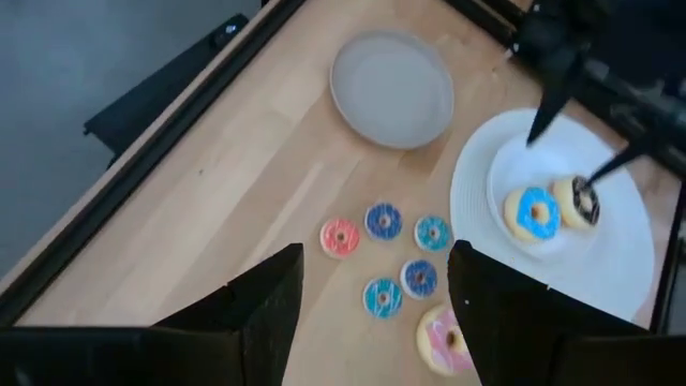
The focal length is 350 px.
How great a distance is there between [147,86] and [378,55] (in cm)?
52.8

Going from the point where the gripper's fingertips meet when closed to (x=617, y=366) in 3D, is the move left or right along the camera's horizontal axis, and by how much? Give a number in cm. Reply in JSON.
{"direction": "right", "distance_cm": 2.6}

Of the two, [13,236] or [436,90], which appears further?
[13,236]

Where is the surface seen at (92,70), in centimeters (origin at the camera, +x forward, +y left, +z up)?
(117.4, 86.6, 43.4)

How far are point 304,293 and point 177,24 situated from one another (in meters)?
1.304

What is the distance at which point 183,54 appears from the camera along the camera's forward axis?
781mm

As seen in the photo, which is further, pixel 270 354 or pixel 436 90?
pixel 436 90

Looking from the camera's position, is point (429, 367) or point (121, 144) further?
point (121, 144)

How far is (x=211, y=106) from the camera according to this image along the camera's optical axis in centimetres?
43.2

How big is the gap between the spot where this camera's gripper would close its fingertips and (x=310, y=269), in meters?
0.319

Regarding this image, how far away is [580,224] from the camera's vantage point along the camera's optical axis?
485 millimetres

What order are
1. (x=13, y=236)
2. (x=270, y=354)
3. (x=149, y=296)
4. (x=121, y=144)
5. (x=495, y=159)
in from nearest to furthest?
(x=270, y=354)
(x=149, y=296)
(x=495, y=159)
(x=121, y=144)
(x=13, y=236)

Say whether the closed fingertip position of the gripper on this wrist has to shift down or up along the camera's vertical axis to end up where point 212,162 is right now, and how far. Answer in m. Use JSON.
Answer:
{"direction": "up", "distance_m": 0.061}

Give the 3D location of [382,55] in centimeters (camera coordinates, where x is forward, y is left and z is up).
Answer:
(51.6, -5.4, 21.2)

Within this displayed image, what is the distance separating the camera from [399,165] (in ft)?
1.584

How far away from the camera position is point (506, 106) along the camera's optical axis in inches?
22.31

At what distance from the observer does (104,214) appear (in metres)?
0.365

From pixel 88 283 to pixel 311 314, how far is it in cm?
23.6

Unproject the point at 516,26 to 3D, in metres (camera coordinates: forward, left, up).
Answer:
(0.606, -0.300, 0.301)

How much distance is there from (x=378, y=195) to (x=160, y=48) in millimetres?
1196

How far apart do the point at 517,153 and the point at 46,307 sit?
2.029 ft

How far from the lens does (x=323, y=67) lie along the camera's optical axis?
489 mm

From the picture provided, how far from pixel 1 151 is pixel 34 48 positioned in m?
0.363

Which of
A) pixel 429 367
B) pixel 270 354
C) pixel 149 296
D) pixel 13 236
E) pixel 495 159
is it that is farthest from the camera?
pixel 13 236

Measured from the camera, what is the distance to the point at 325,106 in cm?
47.5

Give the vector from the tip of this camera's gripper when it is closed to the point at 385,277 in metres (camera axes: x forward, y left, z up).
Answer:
(0.326, -0.039, -0.081)

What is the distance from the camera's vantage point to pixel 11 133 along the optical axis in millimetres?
1070
